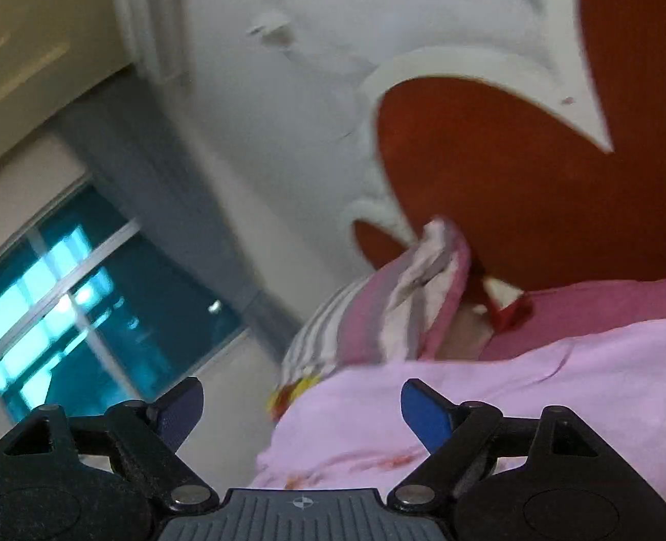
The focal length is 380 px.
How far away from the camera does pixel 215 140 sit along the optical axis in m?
1.89

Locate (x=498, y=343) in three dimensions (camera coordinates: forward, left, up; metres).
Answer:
(0.779, -0.370, -0.158)

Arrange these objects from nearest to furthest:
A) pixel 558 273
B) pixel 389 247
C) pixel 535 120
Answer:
1. pixel 535 120
2. pixel 558 273
3. pixel 389 247

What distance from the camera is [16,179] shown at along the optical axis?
174.5cm

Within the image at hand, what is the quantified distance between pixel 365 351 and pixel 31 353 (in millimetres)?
1997

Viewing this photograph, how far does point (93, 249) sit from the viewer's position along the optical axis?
1850mm

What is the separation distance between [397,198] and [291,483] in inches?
30.32

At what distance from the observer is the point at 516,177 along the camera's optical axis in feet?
2.01

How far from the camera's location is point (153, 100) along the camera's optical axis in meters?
1.98

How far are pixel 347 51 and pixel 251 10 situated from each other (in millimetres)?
378

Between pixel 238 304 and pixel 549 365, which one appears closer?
pixel 549 365

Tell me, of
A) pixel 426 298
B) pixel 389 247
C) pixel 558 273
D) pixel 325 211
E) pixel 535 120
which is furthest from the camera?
pixel 325 211

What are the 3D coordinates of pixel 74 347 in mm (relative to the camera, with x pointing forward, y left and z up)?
(1709, 1412, -412)

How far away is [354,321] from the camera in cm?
82.9

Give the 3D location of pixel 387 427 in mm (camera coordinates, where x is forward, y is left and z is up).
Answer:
(669, -106, -294)

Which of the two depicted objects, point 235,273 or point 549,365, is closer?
point 549,365

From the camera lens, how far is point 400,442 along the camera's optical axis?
0.65m

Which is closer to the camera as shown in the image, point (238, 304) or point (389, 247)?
point (389, 247)

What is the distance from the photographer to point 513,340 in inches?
29.37

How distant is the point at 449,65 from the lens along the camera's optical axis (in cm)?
56.8

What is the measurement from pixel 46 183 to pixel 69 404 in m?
1.33

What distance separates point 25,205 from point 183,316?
1.27 metres

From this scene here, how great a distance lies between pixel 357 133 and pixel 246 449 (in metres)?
1.56
